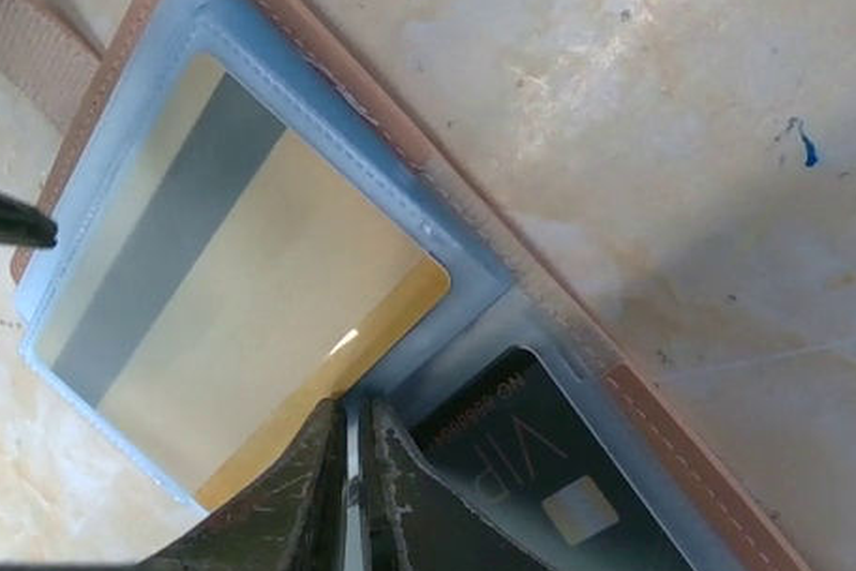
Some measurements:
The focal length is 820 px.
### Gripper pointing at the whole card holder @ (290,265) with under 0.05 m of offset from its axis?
yes

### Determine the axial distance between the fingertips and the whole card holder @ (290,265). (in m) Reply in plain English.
Along where the gripper points, the separation between its tips and the whole card holder @ (290,265) is 0.014 m.

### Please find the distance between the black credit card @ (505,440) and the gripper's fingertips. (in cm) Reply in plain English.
The distance separating the black credit card @ (505,440) from the fingertips is 3.1 cm.

